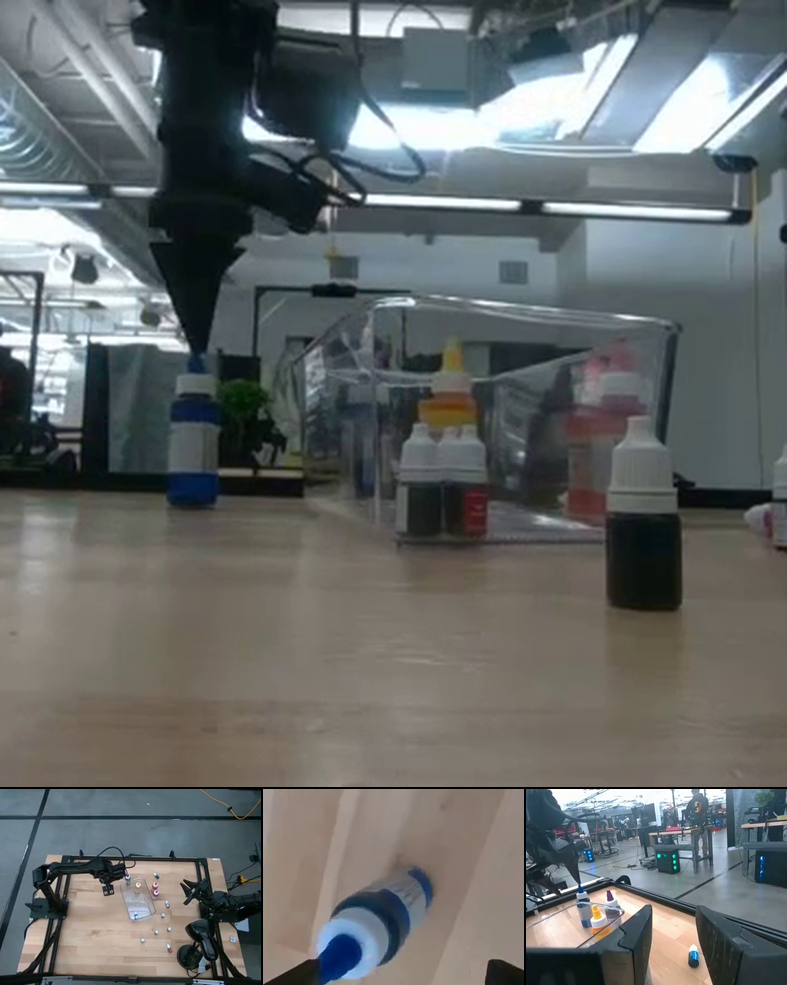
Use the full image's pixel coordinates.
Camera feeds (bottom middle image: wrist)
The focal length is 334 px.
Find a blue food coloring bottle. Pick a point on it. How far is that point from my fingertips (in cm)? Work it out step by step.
Where the fingertips would meet: pixel (406, 976), depth ≈ 11.0 cm
Blue food coloring bottle: pixel (377, 922), depth ≈ 13.7 cm
Ahead = object depth - fingertip depth = 13.7 - 11.0 = 2.7 cm
Right of the fingertips ≈ -0.9 cm
Down from the fingertips ≈ -1.7 cm
Straight-line distance = √(ahead² + right² + down²) = √(2.7² + (-0.9)² + (-1.7)²) = 3.3 cm
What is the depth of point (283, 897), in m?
0.241
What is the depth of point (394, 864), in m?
0.214
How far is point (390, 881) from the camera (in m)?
0.180
